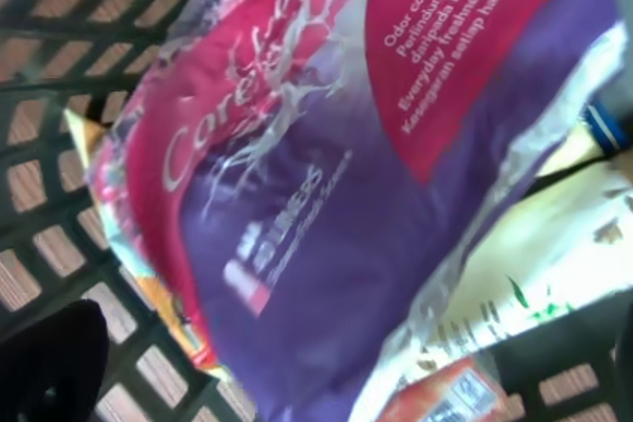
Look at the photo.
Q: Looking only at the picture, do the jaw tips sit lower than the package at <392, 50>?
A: Yes
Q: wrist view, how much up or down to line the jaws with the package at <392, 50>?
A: 42 millimeters up
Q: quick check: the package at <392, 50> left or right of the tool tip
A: Right
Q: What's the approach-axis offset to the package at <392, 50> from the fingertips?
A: 51 millimeters
